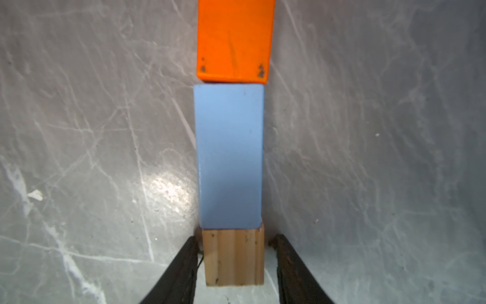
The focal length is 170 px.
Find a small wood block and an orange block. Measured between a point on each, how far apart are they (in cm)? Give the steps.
Small wood block: pixel (234, 258), depth ≈ 8.2 cm
Orange block: pixel (234, 39), depth ≈ 6.6 cm
Gap across the image ≈ 8.9 cm
Depth gap = 8.2 - 6.6 = 1.6 cm
Total distance = √(gap across the image² + depth gap²) = √(8.9² + 1.6²) = 9.0 cm
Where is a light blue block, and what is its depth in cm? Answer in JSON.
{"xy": [229, 157], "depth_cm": 7.3}
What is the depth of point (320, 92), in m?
0.083
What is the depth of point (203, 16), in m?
0.065
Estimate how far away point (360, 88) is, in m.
0.082
